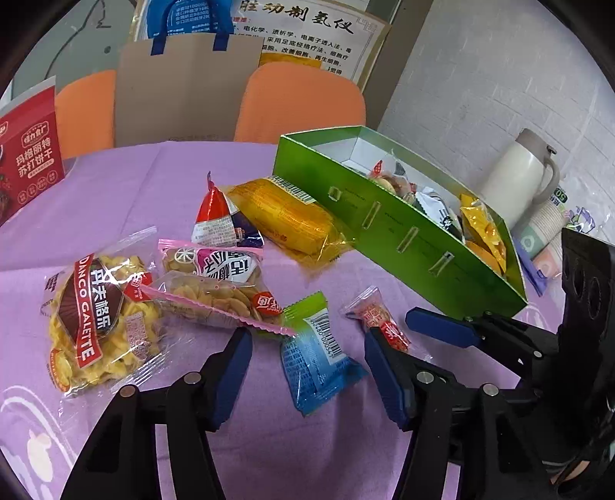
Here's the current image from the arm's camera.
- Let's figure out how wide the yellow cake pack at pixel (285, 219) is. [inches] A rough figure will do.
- 2 in
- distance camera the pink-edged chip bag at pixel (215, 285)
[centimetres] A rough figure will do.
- 11 cm
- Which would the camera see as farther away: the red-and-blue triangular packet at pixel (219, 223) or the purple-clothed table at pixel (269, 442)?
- the red-and-blue triangular packet
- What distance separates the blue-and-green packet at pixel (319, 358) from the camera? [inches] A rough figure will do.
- 5 in
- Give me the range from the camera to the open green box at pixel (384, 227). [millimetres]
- 190 mm
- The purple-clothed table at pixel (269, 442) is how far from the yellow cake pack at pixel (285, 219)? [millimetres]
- 150 mm
